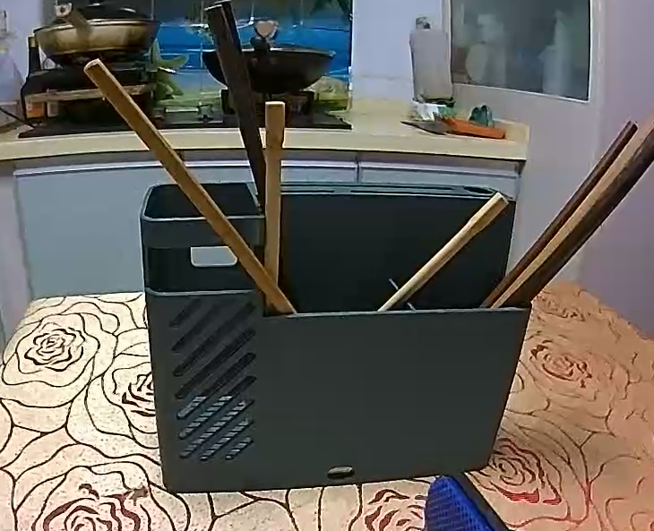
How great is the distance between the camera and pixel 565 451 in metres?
0.353

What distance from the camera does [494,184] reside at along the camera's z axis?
1200 mm

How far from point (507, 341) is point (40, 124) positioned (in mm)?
1329

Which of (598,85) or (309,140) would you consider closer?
(598,85)

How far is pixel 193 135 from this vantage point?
1.071 meters

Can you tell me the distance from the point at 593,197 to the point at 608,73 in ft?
2.494

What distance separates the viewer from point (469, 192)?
32.7 cm

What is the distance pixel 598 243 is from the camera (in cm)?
97.9

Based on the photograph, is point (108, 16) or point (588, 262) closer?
point (588, 262)

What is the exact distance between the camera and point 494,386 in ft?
1.009

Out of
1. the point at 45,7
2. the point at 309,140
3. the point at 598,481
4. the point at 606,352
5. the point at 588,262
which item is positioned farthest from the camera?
the point at 45,7

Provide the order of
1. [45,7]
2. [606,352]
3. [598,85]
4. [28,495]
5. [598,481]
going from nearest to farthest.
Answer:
[28,495] < [598,481] < [606,352] < [598,85] < [45,7]

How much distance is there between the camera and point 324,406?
288mm

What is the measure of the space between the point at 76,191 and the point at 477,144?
2.823 ft

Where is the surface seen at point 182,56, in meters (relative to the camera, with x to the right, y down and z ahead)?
(-0.397, -0.624, 1.510)

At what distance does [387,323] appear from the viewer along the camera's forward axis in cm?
27.6

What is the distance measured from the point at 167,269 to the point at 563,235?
0.216 meters

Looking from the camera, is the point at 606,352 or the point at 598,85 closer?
the point at 606,352

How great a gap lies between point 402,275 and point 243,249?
0.372ft

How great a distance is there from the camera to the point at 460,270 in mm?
323

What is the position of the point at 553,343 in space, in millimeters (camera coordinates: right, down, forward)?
(227, 70, 511)

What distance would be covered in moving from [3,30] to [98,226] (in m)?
0.842

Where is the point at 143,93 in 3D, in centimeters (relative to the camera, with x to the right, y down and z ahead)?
(-42.5, -42.7, 124.5)
